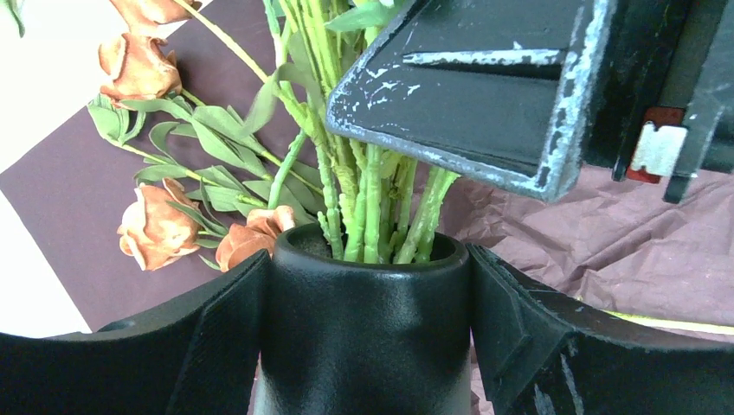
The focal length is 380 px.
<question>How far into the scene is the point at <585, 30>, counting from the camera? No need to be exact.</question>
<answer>approximately 6 centimetres</answer>
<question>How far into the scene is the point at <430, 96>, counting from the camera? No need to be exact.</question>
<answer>approximately 9 centimetres</answer>
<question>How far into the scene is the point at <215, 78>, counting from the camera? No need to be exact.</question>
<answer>approximately 24 centimetres</answer>
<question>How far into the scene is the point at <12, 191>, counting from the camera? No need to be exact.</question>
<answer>approximately 25 centimetres</answer>
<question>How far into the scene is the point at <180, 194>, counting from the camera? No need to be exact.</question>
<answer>approximately 21 centimetres</answer>
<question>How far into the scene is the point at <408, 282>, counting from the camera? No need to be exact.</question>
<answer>approximately 10 centimetres</answer>
